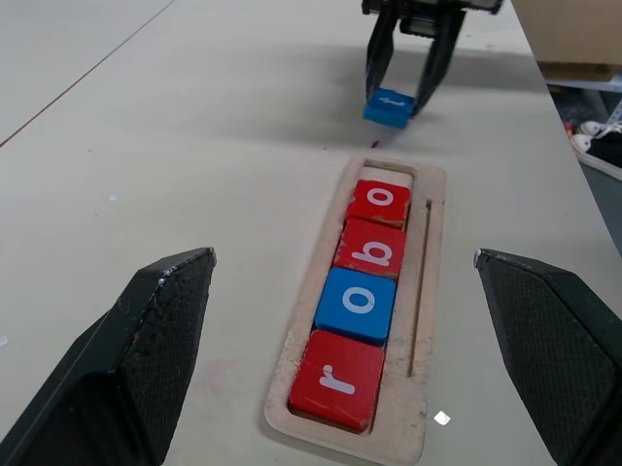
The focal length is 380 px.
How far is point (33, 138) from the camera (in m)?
0.261
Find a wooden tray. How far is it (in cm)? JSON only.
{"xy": [392, 441], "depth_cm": 13.8}
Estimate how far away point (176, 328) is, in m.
0.076
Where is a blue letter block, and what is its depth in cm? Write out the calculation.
Pixel: (355, 308)
Endpoints: (322, 295), (391, 314)
Span in the image = √((391 - 322)² + (314 - 295)²) = 72 px
Real span ≈ 3.1 cm
Distance = focal length · real span / span in the image = 380 · 3.1 / 72 = 16.4 cm
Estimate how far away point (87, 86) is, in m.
0.307
